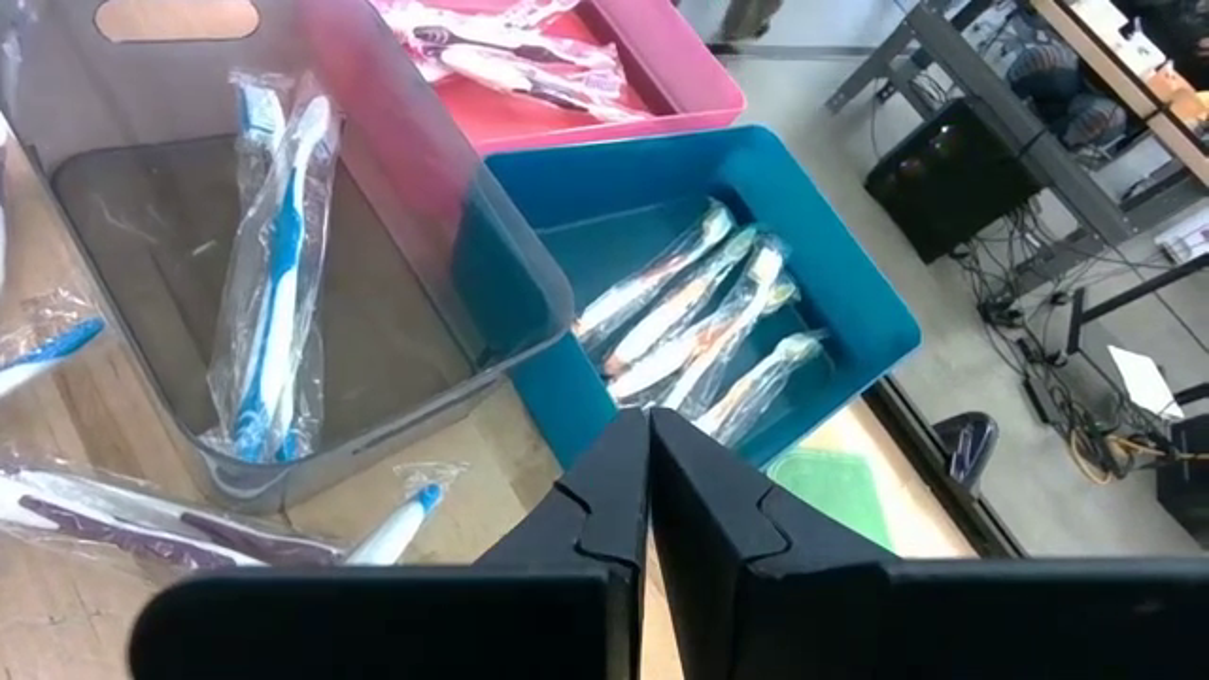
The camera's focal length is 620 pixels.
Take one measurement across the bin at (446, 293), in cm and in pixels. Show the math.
Physical span ≈ 15.1 cm
Opposite edges: (102, 289), (440, 108)
Apparent span = √((440 − 102)² + (289 − 108)²) = 383 px
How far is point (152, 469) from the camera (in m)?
0.215
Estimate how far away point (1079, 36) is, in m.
2.196
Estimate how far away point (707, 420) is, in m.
0.342
